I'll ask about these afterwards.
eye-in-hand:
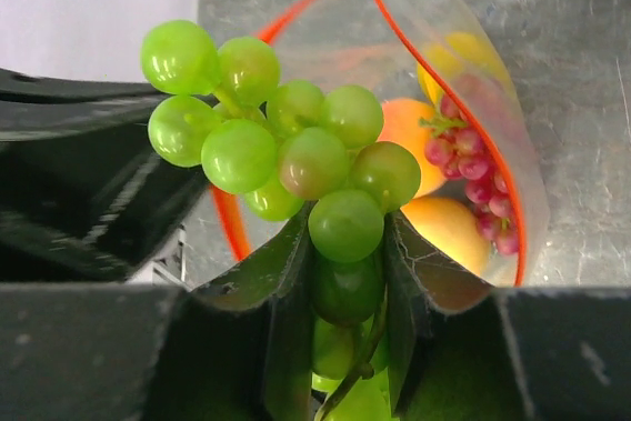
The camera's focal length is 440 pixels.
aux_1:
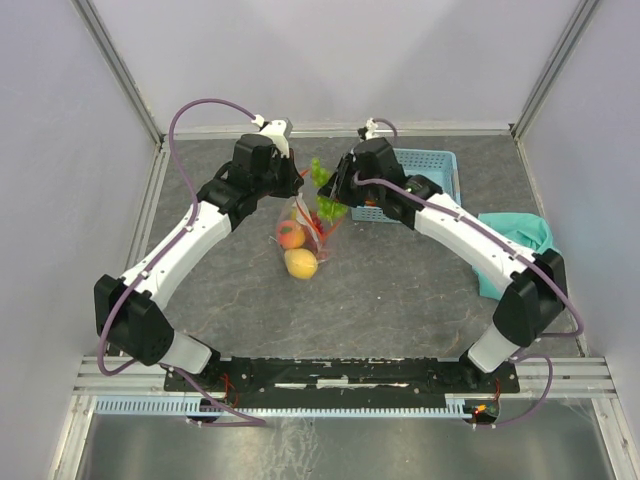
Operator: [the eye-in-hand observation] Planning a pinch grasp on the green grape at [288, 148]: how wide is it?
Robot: Roughly 0.7 inches.
